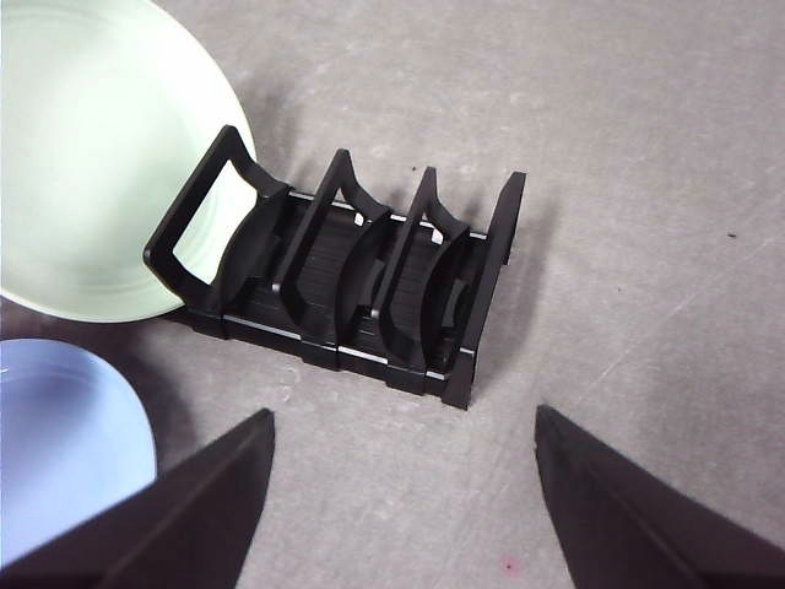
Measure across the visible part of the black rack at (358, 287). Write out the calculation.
True size ~ 18.7 cm
Edge pixels: (173, 204), (492, 290)
Apparent size = sqrt((492 - 173)**2 + (290 - 204)**2) = 330 px
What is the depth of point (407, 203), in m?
0.404
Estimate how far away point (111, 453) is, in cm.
32.0
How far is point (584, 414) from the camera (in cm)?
32.0
